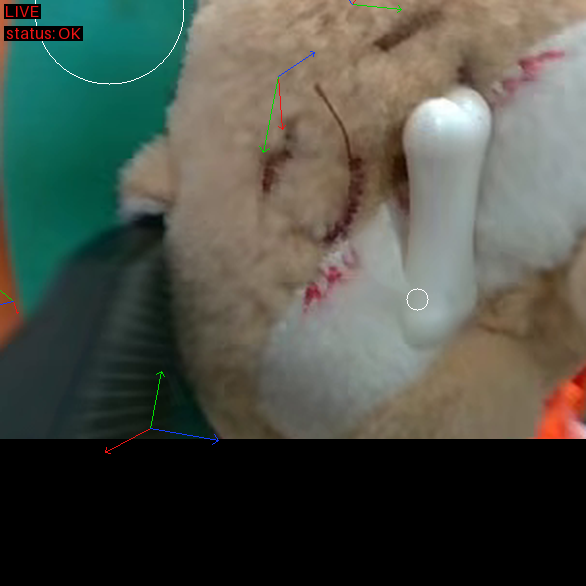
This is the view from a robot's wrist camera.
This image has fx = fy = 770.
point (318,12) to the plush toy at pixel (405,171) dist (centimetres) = 1.9
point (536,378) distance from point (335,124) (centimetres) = 3.6
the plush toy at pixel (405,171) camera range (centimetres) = 8.0
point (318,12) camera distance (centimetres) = 8.1
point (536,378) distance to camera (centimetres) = 8.4
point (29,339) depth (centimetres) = 7.2
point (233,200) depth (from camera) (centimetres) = 8.0
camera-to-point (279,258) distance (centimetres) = 7.8
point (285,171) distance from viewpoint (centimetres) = 7.9
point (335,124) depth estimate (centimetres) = 7.9
